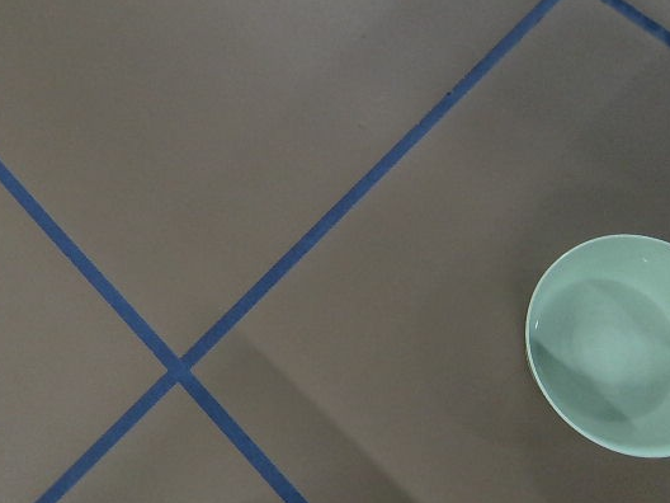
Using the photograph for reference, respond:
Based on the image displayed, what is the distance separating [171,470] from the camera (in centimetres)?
36.2

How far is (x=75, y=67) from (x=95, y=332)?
20.3 cm

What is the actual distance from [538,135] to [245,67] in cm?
21.4

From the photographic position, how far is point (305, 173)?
1.342ft

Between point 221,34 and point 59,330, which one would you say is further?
point 221,34

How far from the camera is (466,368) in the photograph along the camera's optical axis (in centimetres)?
37.1

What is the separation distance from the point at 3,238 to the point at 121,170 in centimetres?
9.5

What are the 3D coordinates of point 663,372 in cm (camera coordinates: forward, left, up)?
(36.4, -19.7, -7.3)

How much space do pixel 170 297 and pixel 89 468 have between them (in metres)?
0.116

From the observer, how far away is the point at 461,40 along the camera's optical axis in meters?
0.430

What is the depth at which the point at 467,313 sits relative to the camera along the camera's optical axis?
38.0 cm

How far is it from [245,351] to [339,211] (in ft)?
0.367

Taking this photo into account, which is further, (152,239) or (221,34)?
(221,34)

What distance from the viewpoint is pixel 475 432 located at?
36.2 cm

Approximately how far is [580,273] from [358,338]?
0.473 ft

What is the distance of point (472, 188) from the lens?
0.401 meters

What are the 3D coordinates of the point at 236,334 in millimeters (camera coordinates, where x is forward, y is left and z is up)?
(382, 64, -54)

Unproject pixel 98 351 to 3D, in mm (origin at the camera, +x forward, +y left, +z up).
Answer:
(383, 156, -66)

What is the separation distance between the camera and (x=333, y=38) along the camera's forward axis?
1.427ft

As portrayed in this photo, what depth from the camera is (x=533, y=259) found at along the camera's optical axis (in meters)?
0.387

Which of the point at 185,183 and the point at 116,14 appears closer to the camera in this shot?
the point at 185,183

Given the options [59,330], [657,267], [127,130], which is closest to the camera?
[657,267]

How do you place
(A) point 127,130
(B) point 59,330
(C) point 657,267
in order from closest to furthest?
(C) point 657,267 → (B) point 59,330 → (A) point 127,130
